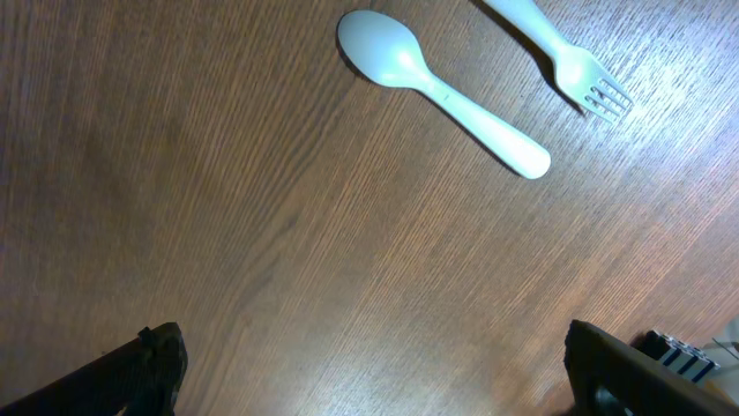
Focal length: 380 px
What's the image-vertical offset of the fork at (591, 87) from the gripper's line in the wrist camera? In cm, please. Spell it out. Answer: up by four centimetres
What's the image-vertical offset of the white spoon at (381, 46) from the gripper's line in the wrist camera? In cm, please. Spell it out. Answer: up by seven centimetres
What's the horizontal offset of the fork at (591, 87) from the tool tip in this view? In cm, please. Spell it out. Answer: right by fourteen centimetres
